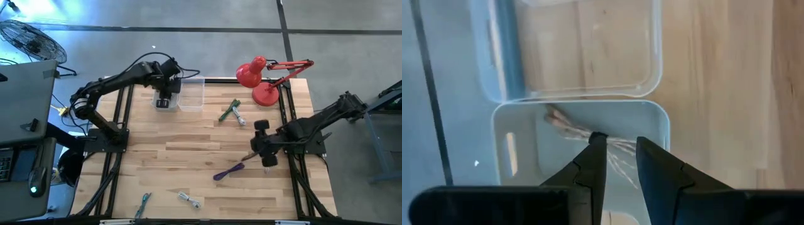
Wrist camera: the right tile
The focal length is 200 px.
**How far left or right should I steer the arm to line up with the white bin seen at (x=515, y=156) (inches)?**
5.0in to the left

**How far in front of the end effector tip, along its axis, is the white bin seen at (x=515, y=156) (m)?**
Roughly 0.134m

